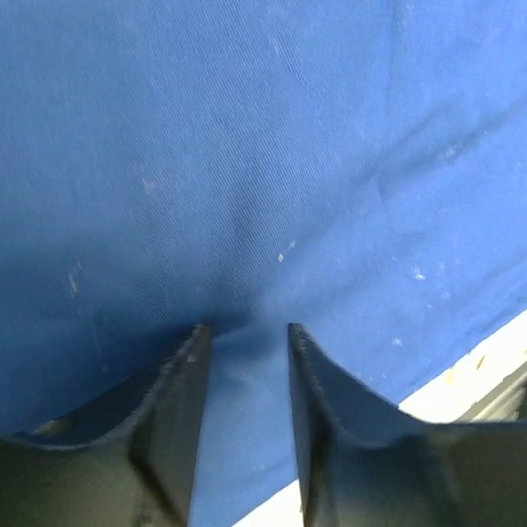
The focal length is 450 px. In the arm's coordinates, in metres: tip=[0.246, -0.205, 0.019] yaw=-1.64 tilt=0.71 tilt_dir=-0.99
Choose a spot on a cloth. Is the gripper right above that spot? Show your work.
Cloth: at (372, 160)
Where the gripper would land: (247, 329)
Gap right in the image ≈ 0.050 m
Gap up in the image ≈ 0.051 m
Image right, in the arm's axes = (cos(yaw), sin(yaw)) = (cos(-1.64), sin(-1.64)) = (-0.069, -0.998)
Image up, in the arm's axes = (-sin(yaw), cos(yaw)) = (0.998, -0.069)
Move = gap right · image right + gap up · image up = 0.050 · (-0.069, -0.998) + 0.051 · (0.998, -0.069) = (0.047, -0.053) m
New position = tip + move = (0.246, -0.205) + (0.047, -0.053) = (0.293, -0.258) m
Distance to move = √(0.047² + (-0.053)²) = 0.071 m
Lined up (within 0.02 m)? 0.071 ≥ 0.02, so no
